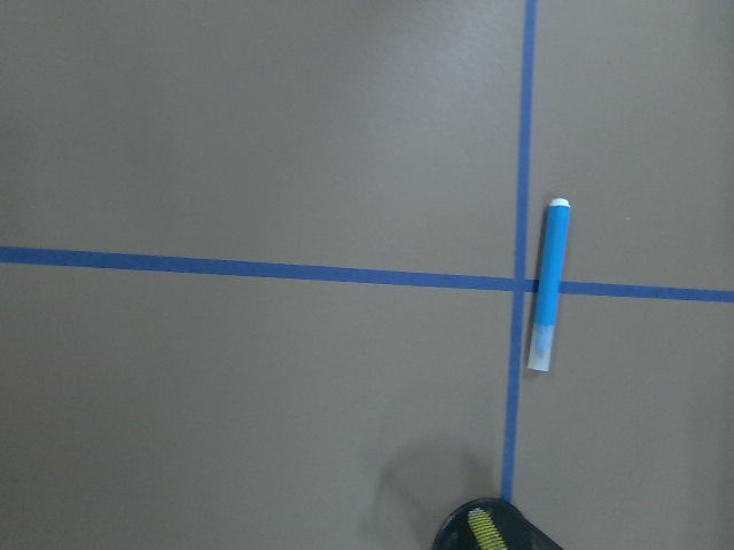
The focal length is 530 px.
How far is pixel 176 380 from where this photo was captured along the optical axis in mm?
345

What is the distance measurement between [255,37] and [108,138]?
11.8cm

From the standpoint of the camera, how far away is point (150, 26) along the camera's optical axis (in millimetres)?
345

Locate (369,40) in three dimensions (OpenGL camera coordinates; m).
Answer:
(0.002, 0.170, -0.381)

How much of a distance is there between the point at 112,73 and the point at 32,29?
5.2cm

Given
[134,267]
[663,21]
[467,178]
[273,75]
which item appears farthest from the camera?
[663,21]

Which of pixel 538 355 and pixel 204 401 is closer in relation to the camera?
pixel 204 401

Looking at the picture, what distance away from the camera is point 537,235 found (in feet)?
1.345

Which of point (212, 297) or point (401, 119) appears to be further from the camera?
point (401, 119)

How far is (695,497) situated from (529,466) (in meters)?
0.161

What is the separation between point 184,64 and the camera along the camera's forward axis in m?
0.350

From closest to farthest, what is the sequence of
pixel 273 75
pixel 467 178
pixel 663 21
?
pixel 273 75 → pixel 467 178 → pixel 663 21

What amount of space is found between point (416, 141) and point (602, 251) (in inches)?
6.87

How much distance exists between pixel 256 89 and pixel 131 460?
0.838 ft

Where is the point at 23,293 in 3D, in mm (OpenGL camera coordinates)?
(-210, -10, -324)

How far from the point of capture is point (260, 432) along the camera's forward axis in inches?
14.08

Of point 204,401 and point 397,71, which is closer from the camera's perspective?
point 204,401

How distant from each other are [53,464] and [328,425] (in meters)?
0.172

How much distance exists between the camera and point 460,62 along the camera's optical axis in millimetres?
398

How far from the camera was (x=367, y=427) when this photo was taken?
1.231 feet

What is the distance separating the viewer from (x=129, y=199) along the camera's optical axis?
1.116 feet

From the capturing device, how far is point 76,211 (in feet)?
1.091

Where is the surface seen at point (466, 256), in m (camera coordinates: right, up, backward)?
(0.074, 0.016, -0.395)
